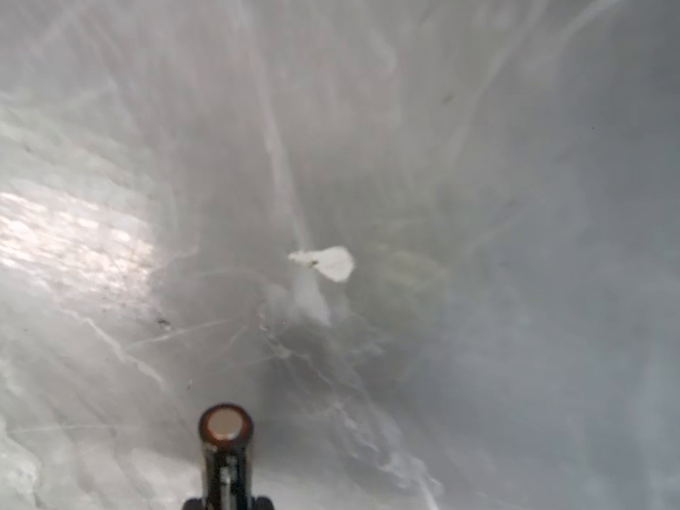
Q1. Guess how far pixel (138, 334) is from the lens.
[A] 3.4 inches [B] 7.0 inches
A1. A

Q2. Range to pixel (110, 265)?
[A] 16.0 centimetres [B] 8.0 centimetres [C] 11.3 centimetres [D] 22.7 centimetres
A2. B

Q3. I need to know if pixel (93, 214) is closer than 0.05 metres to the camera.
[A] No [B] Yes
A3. A

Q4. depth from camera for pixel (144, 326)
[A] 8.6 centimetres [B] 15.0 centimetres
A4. A

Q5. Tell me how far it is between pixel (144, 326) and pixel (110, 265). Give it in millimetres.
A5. 15 millimetres

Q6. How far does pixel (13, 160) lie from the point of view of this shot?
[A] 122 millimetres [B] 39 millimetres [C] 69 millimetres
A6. C

